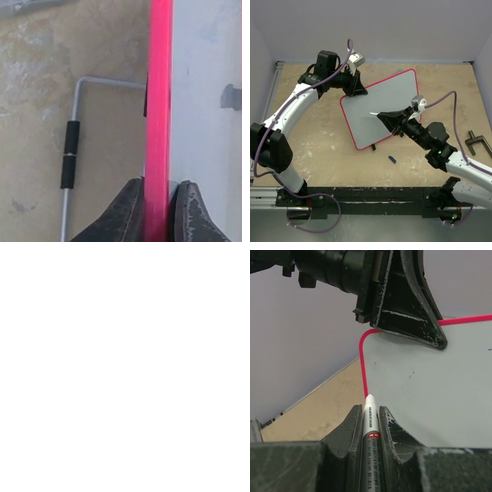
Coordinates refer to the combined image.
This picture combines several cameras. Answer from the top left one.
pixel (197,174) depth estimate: 165 mm
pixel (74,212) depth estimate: 370 mm
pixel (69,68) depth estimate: 396 mm
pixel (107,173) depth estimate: 382 mm
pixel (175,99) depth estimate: 140 mm
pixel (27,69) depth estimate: 389 mm
